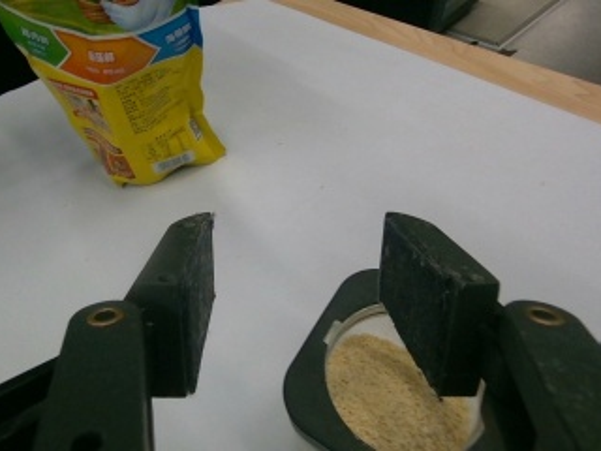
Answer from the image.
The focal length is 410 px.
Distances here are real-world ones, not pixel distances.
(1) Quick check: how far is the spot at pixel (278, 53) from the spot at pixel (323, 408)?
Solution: A string stretched from the spot at pixel (278, 53) to the spot at pixel (323, 408) would measure 390 millimeters.
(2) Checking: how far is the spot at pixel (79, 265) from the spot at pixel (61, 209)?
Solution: The distance of the spot at pixel (79, 265) from the spot at pixel (61, 209) is about 64 millimeters.
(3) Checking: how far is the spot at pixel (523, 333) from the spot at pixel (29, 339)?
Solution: A string stretched from the spot at pixel (523, 333) to the spot at pixel (29, 339) would measure 285 millimeters.
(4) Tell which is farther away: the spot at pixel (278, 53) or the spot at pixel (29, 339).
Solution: Comparing how far the spot at pixel (278, 53) and the spot at pixel (29, 339) are from the camera, the farther is the spot at pixel (278, 53).
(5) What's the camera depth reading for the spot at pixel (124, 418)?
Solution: Relative to the camera, the spot at pixel (124, 418) sits at a depth of 48 millimeters.
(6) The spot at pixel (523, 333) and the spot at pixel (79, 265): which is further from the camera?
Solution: Ranking the spot at pixel (523, 333) and the spot at pixel (79, 265) by depth, the farther comes out as the spot at pixel (79, 265).
